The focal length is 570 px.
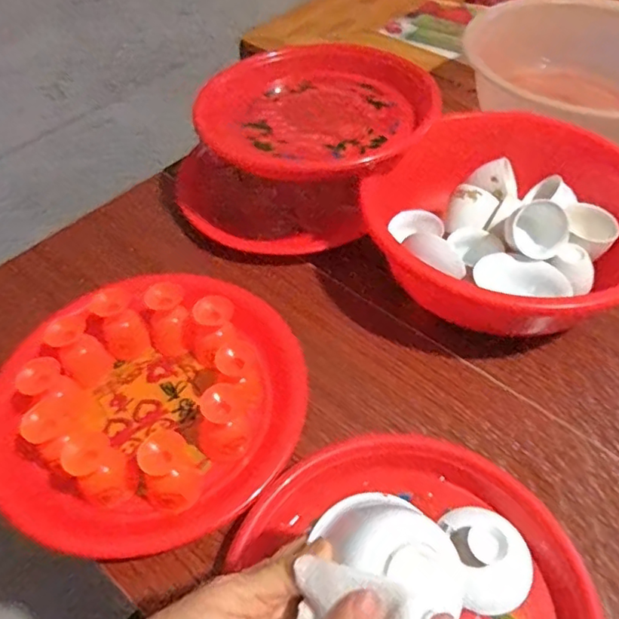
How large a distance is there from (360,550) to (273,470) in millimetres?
177

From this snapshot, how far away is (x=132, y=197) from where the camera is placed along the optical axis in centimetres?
69.0

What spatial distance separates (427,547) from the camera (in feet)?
0.90

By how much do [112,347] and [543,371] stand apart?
1.259 ft

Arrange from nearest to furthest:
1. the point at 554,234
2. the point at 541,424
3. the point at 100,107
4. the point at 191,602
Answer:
1. the point at 191,602
2. the point at 541,424
3. the point at 554,234
4. the point at 100,107

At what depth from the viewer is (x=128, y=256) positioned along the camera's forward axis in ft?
2.34

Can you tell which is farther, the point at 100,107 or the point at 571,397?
the point at 100,107

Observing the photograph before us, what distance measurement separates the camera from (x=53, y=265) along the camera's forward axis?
66.4 centimetres

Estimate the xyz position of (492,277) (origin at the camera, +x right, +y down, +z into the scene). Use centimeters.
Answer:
(16.9, -3.0, 52.5)

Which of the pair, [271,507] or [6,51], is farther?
[6,51]

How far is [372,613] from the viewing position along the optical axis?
24.6 cm

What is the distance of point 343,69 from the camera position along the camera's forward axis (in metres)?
0.67

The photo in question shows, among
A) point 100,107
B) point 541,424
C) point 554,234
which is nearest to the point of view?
point 541,424

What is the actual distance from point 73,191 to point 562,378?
796 mm

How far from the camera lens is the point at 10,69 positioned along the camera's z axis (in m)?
0.78

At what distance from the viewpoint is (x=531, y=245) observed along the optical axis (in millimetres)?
551

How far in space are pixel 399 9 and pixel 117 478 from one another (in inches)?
40.86

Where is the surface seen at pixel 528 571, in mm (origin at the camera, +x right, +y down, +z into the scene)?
(153, 183, 404)

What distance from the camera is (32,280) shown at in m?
0.66

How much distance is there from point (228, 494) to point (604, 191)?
48.9 centimetres

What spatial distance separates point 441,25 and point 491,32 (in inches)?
10.42

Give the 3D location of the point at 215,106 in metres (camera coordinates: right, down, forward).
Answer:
(-0.101, -0.217, 0.603)

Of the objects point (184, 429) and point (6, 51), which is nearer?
point (184, 429)
